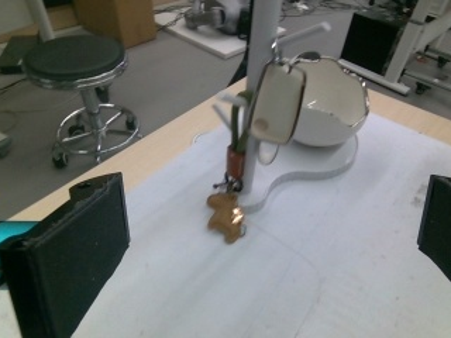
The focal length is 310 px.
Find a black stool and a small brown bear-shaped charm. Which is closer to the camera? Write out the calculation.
Black stool: at (76, 62), depth: about 95.2 cm
Small brown bear-shaped charm: at (226, 220), depth: about 33.4 cm
Comparison: 33.4 < 95.2
Closer to the camera: small brown bear-shaped charm
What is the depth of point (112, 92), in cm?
164.0
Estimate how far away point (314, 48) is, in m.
2.267
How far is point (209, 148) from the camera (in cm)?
43.2
